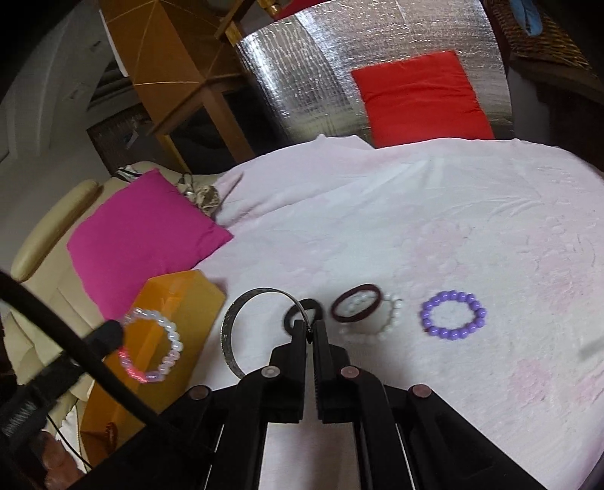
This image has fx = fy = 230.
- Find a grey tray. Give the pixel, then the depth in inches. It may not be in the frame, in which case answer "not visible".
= not visible
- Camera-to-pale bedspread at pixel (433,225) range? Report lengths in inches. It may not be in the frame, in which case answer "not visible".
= 10.2
